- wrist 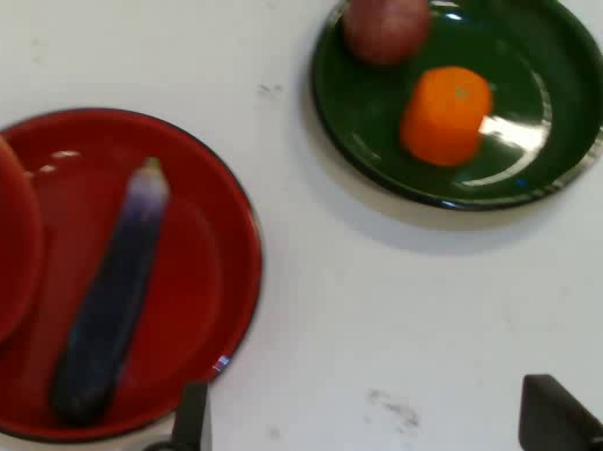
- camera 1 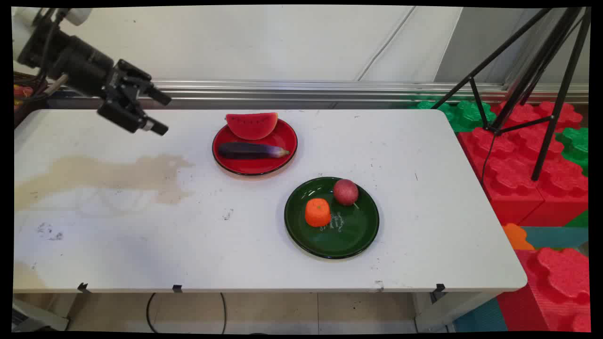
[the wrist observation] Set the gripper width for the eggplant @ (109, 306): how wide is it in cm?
3.6
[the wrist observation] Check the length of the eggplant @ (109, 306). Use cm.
18.2
